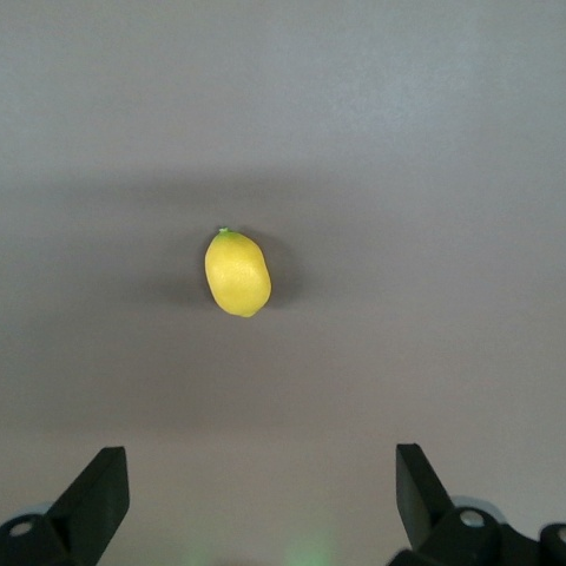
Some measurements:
Starting from the current fingertip position, how should the arm move in the gripper frame to reach the lemon? Tell me briefly.
Answer: About 4.1 cm left, 4.5 cm up and 28.8 cm forward.
